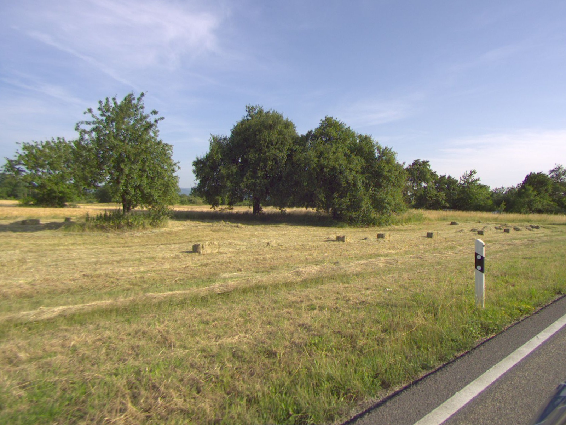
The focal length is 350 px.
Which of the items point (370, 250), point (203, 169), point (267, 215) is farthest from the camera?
point (267, 215)

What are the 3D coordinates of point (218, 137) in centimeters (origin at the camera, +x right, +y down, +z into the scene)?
(-713, -799, 3879)

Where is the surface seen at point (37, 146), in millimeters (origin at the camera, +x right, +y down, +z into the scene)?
(-37624, -9686, 54571)

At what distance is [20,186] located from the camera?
176 ft

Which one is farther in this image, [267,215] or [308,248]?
[267,215]

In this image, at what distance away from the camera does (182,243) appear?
15043 millimetres

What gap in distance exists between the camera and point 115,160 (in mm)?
17804

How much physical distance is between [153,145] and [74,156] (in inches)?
159

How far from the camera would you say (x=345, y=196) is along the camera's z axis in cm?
3104

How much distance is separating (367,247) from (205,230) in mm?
10223

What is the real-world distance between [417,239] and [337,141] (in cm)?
1513

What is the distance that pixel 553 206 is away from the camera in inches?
2486

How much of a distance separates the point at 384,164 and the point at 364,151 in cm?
229

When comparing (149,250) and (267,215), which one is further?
(267,215)

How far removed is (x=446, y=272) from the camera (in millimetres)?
9265

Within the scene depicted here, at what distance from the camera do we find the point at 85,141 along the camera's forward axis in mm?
17059

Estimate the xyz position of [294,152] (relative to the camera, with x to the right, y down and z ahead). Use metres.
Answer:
(1.13, -5.64, 34.50)

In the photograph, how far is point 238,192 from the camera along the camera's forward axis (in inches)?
1389

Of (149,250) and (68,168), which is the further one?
(68,168)

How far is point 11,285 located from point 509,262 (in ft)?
44.1

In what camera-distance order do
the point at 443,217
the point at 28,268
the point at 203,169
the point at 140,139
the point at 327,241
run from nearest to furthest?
the point at 28,268 < the point at 327,241 < the point at 140,139 < the point at 203,169 < the point at 443,217

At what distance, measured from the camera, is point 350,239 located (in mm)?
18025

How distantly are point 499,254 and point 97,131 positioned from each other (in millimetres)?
18877
